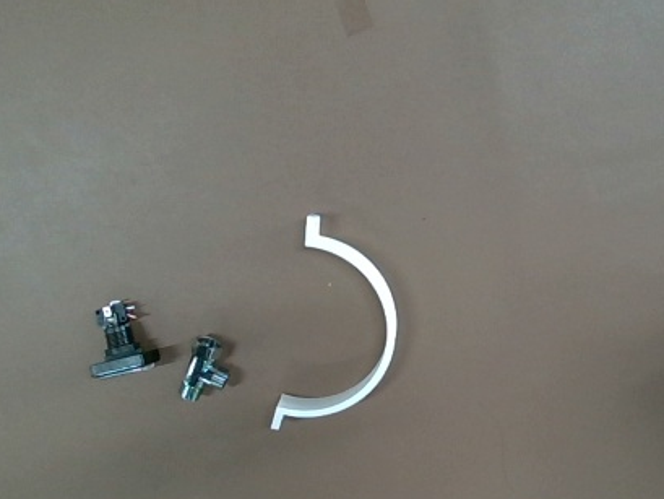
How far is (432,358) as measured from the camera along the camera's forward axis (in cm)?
54.9

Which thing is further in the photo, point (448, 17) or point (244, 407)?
point (244, 407)

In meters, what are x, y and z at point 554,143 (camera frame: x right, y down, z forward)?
(0.183, -0.087, 0.509)

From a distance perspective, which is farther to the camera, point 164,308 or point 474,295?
point 164,308

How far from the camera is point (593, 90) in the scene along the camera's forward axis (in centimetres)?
49.9

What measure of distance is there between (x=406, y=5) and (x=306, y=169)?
154mm

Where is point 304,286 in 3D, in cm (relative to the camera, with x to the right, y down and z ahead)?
(-2.3, 3.3, 55.5)

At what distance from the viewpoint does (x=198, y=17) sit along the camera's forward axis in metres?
0.53

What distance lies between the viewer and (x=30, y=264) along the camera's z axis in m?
0.58

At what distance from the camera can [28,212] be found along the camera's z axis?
578 mm

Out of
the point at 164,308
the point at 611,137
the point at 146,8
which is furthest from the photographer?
the point at 164,308

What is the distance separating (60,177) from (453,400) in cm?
39.5

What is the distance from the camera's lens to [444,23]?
508 mm

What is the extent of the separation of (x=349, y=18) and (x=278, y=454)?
1.266 feet

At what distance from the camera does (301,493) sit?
0.58 m

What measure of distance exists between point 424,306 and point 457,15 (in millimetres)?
240

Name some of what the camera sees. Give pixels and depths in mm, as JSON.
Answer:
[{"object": "white curved clip", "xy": [390, 319], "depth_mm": 537}]

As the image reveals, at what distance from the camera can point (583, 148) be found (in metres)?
0.51
